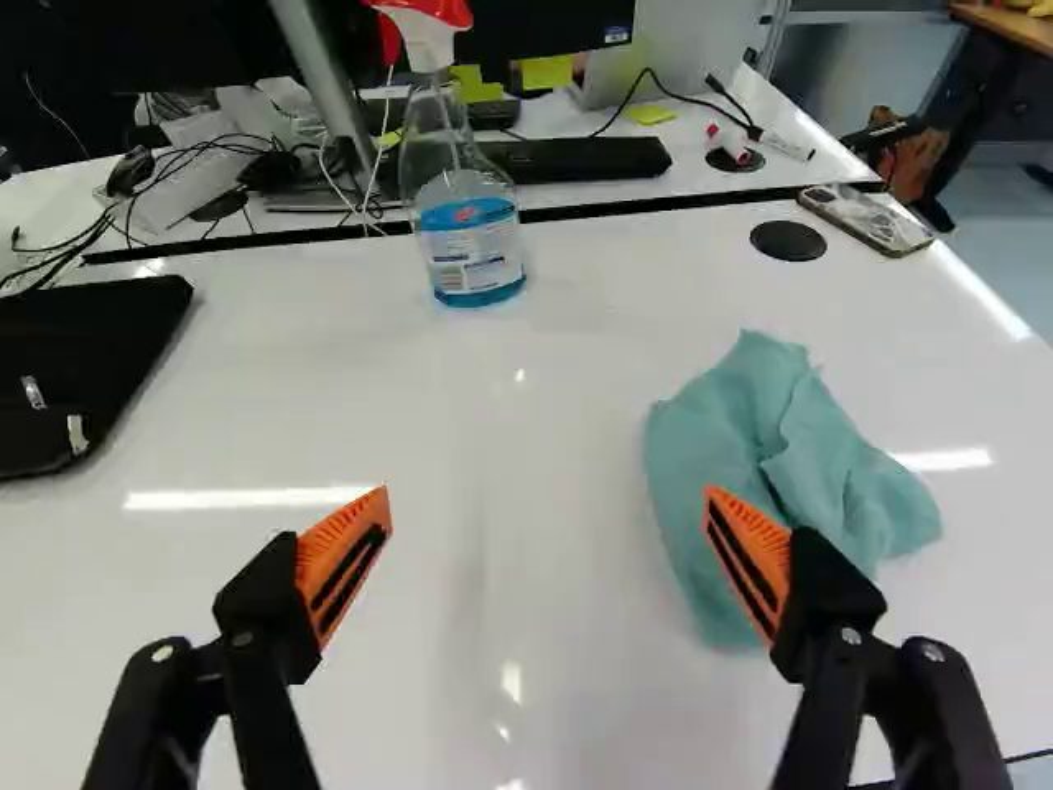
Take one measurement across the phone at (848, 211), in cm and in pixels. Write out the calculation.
True span ≈ 16.3 cm
Opposite edges: (806, 189), (920, 248)
Span in the image = √((920 - 806)² + (248 - 189)²) = 128 px
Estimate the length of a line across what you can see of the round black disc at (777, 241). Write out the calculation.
True span ≈ 9.3 cm
Opposite edges: (749, 241), (825, 241)
Span in the image = 825 - 749 = 76 px
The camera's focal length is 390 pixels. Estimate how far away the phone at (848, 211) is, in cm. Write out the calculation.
Distance = focal length · true span / span in the image = 390 · 16.3 / 128 = 49.7 cm
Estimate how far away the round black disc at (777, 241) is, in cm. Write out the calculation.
Distance = focal length · true span / span in the image = 390 · 9.3 / 76 = 47.7 cm
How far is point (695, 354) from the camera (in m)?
0.392
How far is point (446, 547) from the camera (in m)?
0.279
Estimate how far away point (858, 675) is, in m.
0.094
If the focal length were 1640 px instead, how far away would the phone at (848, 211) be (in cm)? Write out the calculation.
Distance = focal length · true span / span in the image = 1640 · 16.3 / 128 = 208.8 cm
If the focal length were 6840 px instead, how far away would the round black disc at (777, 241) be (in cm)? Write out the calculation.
Distance = focal length · true span / span in the image = 6840 · 9.3 / 76 = 837.0 cm
